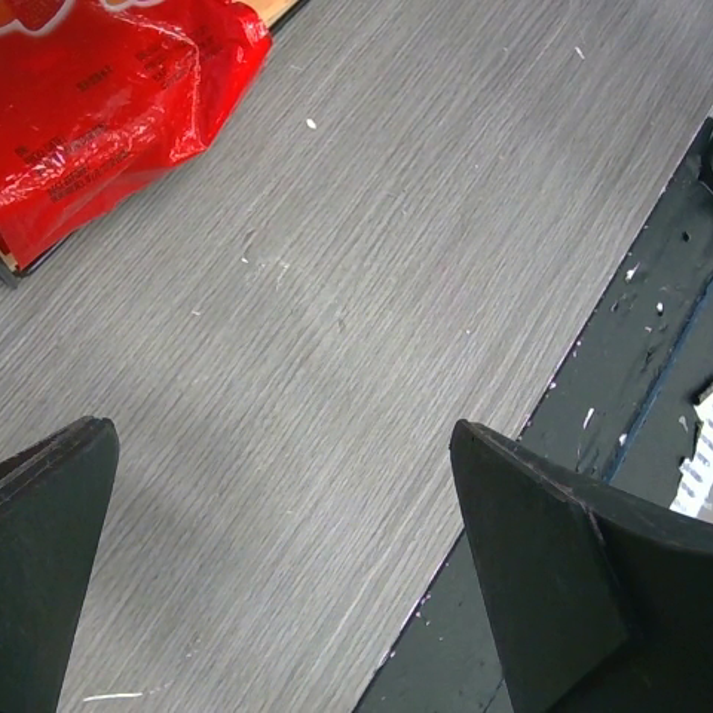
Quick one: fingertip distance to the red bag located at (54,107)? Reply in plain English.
The straight-line distance between the gripper tips and the red bag located at (54,107) is 13.3 cm.

